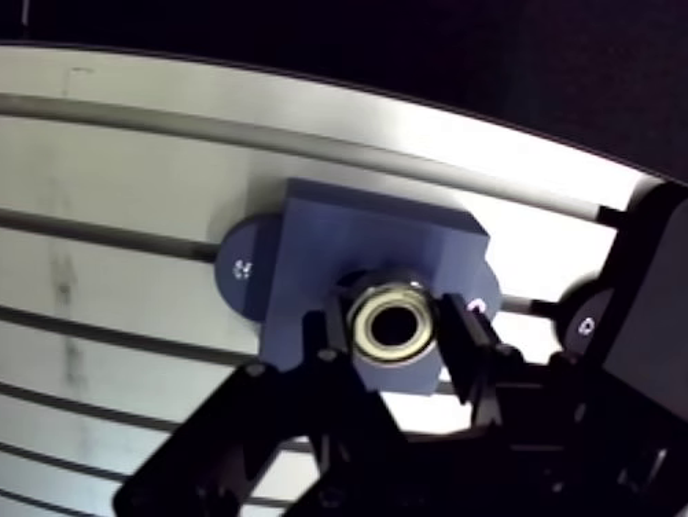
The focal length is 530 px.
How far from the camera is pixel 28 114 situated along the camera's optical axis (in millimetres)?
178

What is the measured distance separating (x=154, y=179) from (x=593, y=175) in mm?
181

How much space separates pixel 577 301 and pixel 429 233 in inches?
3.64

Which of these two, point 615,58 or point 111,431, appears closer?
point 615,58

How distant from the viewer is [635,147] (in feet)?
0.671

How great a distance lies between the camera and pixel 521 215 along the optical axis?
0.212 metres

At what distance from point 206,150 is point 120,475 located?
0.640 ft

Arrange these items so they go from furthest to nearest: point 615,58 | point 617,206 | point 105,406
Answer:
point 105,406 → point 617,206 → point 615,58

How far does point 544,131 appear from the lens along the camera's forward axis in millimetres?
199

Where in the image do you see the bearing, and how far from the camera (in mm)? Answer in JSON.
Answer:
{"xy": [390, 316], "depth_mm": 179}

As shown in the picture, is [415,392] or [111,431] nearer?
[415,392]

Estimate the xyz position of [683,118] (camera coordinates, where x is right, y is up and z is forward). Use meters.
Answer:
(0.157, 0.063, 0.200)

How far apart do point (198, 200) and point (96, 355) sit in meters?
0.094

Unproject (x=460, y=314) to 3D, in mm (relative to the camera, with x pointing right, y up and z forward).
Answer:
(36, -17, 161)

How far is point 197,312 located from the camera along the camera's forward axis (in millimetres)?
218

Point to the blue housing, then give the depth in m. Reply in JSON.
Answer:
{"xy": [326, 241], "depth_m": 0.182}

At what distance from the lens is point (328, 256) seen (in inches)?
7.26

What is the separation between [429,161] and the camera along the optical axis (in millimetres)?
203

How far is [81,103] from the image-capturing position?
18.1 centimetres
